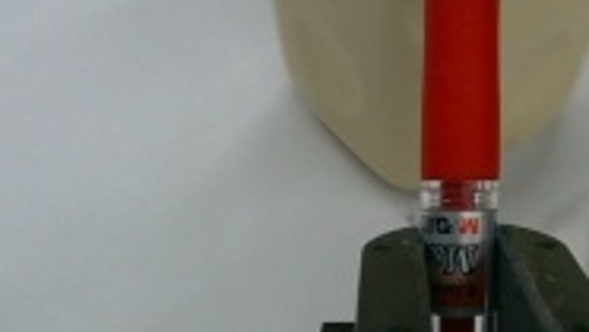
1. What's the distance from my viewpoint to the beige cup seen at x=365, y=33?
The photo places the beige cup seen at x=365, y=33 at a depth of 18.2 centimetres.
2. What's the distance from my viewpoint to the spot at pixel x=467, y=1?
The photo places the spot at pixel x=467, y=1 at a depth of 9.7 centimetres.
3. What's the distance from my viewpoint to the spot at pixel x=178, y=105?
The photo places the spot at pixel x=178, y=105 at a depth of 26.5 centimetres.
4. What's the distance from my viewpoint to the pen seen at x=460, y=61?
The photo places the pen seen at x=460, y=61 at a depth of 9.7 centimetres.
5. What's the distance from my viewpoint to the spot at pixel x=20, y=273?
The photo places the spot at pixel x=20, y=273 at a depth of 23.0 centimetres.
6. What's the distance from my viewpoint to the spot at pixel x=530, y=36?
The photo places the spot at pixel x=530, y=36 at a depth of 17.8 centimetres.
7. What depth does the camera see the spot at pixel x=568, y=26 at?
The z-distance from the camera to the spot at pixel x=568, y=26 is 18.9 centimetres.
